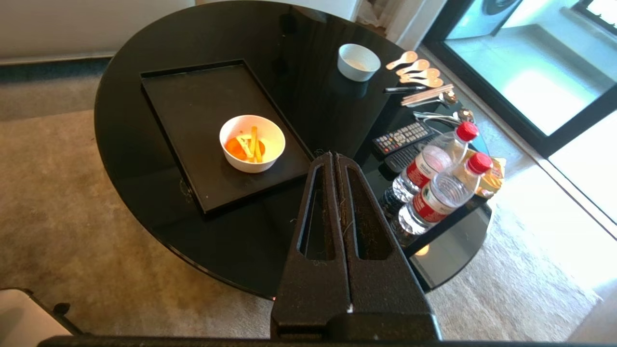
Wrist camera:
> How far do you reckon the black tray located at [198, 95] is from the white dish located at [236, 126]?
14.6 cm
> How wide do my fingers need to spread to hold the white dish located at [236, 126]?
11.9 cm
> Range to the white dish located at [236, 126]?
60.0 cm
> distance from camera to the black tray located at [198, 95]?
66.9 cm
